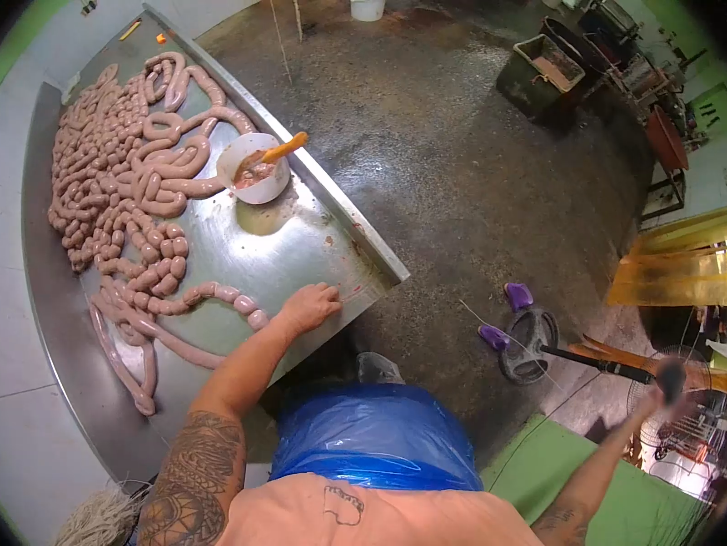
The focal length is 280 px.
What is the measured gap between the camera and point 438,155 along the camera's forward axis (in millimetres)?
1561

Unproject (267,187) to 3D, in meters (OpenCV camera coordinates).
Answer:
(-0.205, -0.183, 0.551)

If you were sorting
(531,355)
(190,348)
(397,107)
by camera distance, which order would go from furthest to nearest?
(397,107)
(531,355)
(190,348)

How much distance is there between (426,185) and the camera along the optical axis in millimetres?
1527

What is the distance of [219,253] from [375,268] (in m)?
0.386

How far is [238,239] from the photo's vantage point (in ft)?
2.092

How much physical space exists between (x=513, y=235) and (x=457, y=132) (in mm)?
753

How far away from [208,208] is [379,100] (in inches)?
56.64

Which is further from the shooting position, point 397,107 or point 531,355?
point 397,107

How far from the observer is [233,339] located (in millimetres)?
608

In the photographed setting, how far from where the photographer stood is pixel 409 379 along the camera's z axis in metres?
1.432

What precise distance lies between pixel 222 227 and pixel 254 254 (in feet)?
0.389

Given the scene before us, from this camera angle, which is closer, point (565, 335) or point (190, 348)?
point (190, 348)

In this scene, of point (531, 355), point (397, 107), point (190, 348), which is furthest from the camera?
point (397, 107)

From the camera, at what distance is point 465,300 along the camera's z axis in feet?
4.791

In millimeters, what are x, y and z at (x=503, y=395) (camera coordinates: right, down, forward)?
(853, 736, 1420)

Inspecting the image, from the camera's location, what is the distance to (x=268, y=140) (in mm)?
594

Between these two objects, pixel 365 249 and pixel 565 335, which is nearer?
pixel 365 249

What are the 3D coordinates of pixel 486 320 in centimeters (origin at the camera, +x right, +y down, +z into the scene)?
(69.3, 26.0, 144.3)

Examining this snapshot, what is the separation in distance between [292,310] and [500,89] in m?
2.196

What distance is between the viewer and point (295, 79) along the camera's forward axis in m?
1.576

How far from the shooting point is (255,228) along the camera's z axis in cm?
63.9

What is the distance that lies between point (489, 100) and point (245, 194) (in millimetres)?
1996
